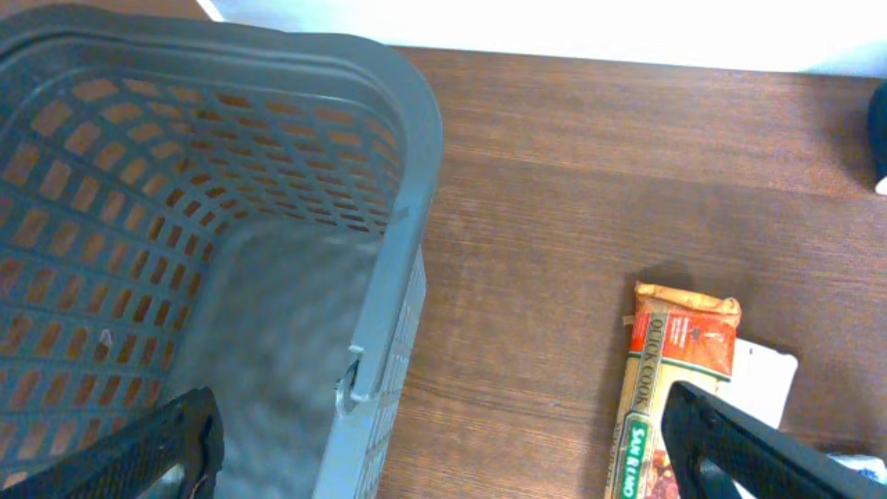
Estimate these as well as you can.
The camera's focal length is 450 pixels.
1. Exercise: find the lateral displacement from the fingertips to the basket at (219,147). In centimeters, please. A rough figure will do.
Left by 18 cm.
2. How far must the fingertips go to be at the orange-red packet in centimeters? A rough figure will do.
~38 cm.
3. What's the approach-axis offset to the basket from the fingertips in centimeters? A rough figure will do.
~29 cm.
